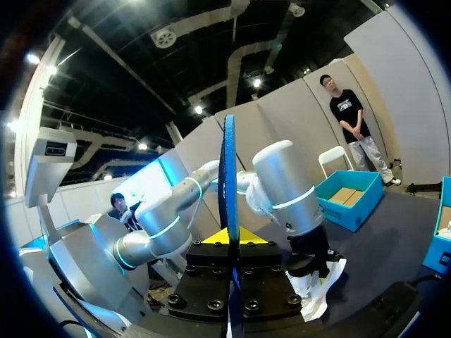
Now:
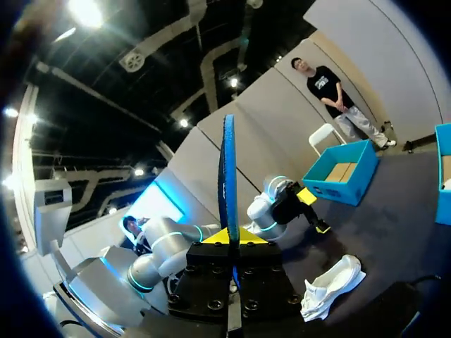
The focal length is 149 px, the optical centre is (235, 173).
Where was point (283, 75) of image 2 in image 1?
[310, 89]
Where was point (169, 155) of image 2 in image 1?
[176, 137]
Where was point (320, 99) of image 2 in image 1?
[339, 121]
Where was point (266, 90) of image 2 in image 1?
[289, 98]
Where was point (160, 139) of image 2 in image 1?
[171, 120]
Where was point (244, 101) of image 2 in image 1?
[265, 103]
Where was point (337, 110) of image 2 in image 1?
[353, 136]
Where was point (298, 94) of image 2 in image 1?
[319, 111]
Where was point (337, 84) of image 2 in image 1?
[359, 111]
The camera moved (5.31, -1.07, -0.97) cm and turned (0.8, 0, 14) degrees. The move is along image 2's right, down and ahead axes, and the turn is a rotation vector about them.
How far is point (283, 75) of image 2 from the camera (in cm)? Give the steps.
Same point in image 1: (310, 89)
Lens distortion: too large to triangulate
Estimated depth ~ 171.0 cm
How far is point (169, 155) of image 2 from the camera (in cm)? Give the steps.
Same point in image 1: (176, 137)
Lens distortion: too large to triangulate
Estimated depth ~ 534.2 cm
